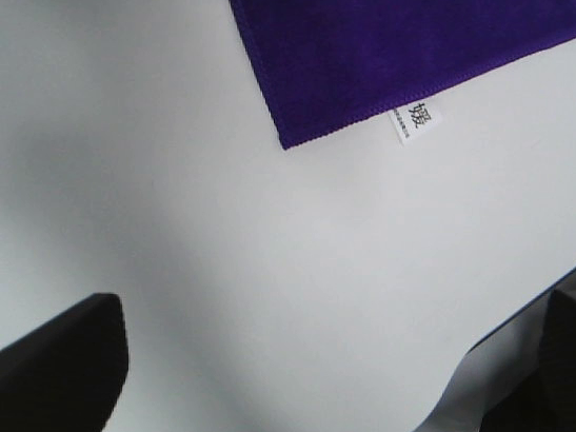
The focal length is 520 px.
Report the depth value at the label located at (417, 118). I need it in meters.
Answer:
roughly 0.261m
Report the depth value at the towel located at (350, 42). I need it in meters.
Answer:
roughly 0.238m
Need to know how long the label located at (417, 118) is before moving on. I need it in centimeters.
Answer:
roughly 2.4cm
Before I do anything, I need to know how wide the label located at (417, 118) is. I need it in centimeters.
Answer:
roughly 1.6cm
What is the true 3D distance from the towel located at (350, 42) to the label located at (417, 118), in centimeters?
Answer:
roughly 5.2cm
